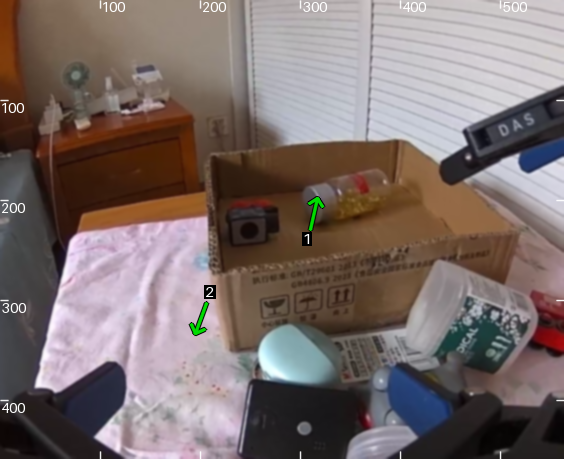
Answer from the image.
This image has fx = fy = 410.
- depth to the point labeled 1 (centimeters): 41.2
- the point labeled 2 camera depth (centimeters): 31.8
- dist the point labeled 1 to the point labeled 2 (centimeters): 18.4
